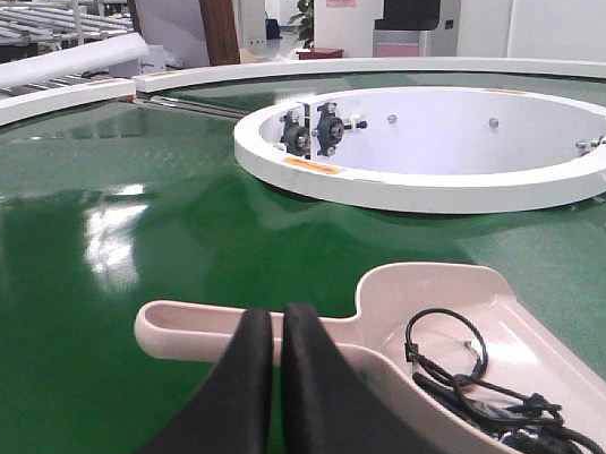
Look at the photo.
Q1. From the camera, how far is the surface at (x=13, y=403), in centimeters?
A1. About 35.3 centimeters from the camera.

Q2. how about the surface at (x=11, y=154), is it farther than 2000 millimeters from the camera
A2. no

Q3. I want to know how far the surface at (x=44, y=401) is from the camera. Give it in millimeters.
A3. It's 355 millimeters away.

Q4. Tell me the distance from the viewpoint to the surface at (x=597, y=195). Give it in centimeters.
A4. Around 67.7 centimeters.

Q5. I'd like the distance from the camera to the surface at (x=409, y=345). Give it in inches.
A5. I'd estimate 14.9 inches.

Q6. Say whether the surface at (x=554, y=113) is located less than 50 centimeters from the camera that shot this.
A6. no

